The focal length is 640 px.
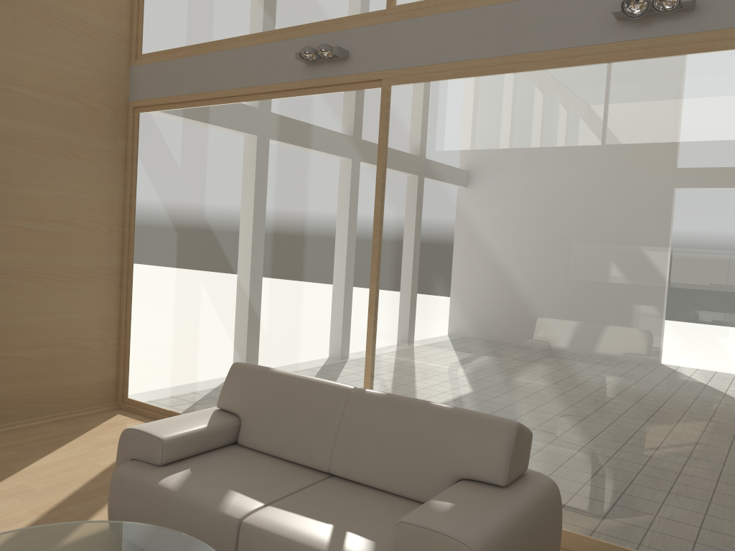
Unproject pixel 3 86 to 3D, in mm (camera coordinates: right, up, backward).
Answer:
(-2674, 1388, -4672)

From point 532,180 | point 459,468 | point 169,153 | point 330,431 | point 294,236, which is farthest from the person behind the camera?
point 169,153

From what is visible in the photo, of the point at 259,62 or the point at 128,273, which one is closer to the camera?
the point at 259,62

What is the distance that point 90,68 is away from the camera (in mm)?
5223

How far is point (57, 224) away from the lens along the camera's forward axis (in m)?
5.10

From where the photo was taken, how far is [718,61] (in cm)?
303

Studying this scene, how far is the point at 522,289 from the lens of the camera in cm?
358

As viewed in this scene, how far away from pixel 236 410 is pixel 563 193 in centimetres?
217

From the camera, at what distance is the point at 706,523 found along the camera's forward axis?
3071 mm

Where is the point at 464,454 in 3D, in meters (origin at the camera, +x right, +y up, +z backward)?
(0.43, -0.79, -2.82)

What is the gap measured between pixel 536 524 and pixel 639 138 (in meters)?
1.94

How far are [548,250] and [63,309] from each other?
389 centimetres

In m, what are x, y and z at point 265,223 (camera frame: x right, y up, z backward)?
(-0.75, 0.38, -4.69)

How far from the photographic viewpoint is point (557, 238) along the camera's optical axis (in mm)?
3465

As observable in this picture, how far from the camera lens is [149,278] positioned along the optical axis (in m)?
5.45

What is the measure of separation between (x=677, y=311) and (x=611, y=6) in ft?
5.24

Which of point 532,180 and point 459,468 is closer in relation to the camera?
point 459,468

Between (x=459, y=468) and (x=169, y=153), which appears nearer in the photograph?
(x=459, y=468)

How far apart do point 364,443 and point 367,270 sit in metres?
1.40

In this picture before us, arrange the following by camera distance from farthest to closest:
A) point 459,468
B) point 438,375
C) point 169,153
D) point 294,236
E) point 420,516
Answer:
point 169,153 > point 294,236 > point 438,375 > point 459,468 > point 420,516

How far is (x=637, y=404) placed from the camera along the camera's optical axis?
3.24 meters

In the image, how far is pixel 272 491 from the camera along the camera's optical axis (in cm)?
294

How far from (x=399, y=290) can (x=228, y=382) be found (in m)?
1.19
